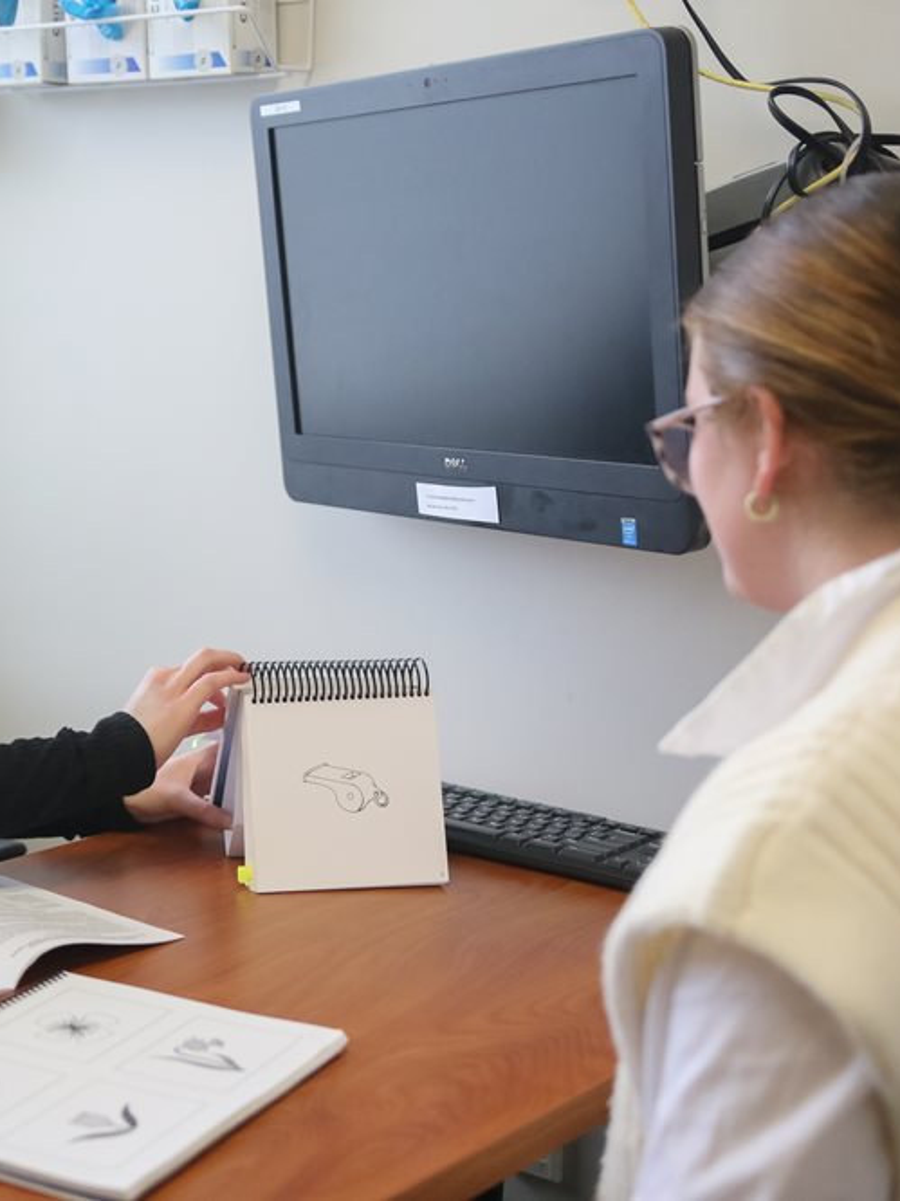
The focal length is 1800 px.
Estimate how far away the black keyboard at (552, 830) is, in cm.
171.2
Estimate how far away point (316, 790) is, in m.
1.648
